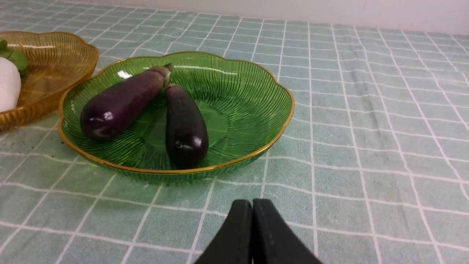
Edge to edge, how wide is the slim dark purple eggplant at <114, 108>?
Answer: 42 mm.
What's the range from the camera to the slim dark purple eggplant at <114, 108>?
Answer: 342 mm.
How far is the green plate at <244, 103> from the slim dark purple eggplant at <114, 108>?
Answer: 159 mm.
